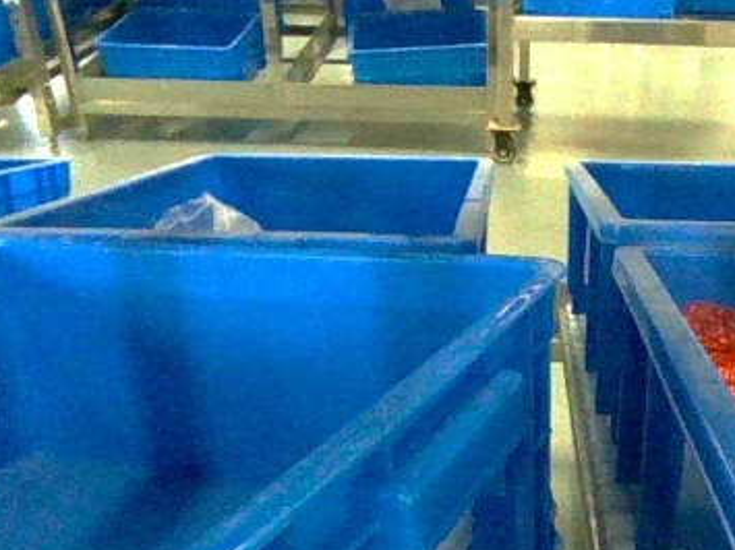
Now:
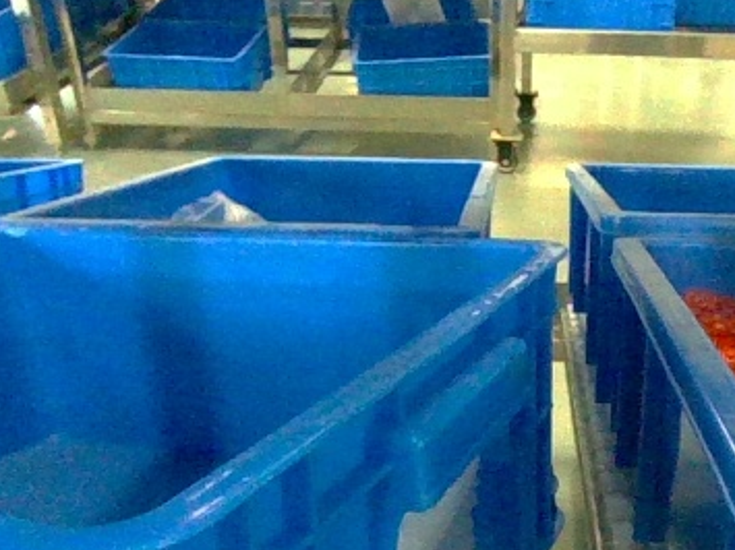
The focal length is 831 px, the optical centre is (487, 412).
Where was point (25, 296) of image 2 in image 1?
[5, 309]
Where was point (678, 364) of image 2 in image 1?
[683, 399]
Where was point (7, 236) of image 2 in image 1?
out of view
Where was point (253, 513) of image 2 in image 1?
out of view
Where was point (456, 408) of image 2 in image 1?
[448, 457]
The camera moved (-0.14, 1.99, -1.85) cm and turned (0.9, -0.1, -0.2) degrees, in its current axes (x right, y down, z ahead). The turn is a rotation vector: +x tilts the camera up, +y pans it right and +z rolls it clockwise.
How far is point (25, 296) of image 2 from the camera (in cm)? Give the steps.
In image 1: (5, 309)
Lens distortion: small
Corrected for the turn = (5, 309) rotated by (-0.9, 0.1, 0.2) degrees = (8, 321)
Shift in y = 321 - 296 = 25 px
Pixels from centre = 321 - 412 = -91 px
Depth = (focal length × move down - pixels from centre × move ahead) / shift = (831 × 1.99 - (-91) × (-1.85)) / 25 = (1653.69 - 168.35) / 25 = 1485.34 / 25 = 59.4 cm
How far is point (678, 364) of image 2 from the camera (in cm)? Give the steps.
In image 1: (683, 399)
Lens distortion: small
Corrected for the turn = (683, 399) rotated by (-0.9, 0.1, 0.2) degrees = (685, 413)
Shift in y = 413 - 364 = 49 px
Pixels from centre = 413 - 412 = 1 px
Depth = (focal length × move down - pixels from centre × move ahead) / shift = (831 × 1.99 - 1 × (-1.85)) / 49 = (1653.69 - (-1.85)) / 49 = 1655.54 / 49 = 33.8 cm
